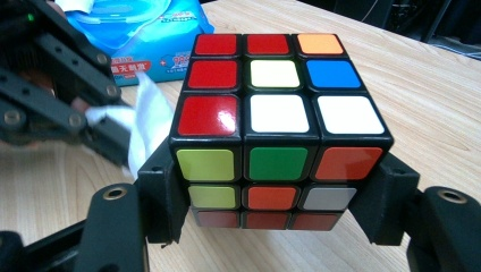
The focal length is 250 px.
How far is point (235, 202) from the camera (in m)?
0.08
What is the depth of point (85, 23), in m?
0.26
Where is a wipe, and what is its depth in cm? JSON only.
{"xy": [144, 121], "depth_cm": 12.1}
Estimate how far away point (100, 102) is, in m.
0.13
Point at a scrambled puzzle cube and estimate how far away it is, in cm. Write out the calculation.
Position in the image: (277, 124)
Opposite edges: (170, 131), (388, 131)
Size in pixels = 388 - 170 = 218 px
Actual size ~ 5.1 cm
Distance from the camera = focal length * actual size / size in pixels = 250 * 5.1 / 218 = 5.8 cm
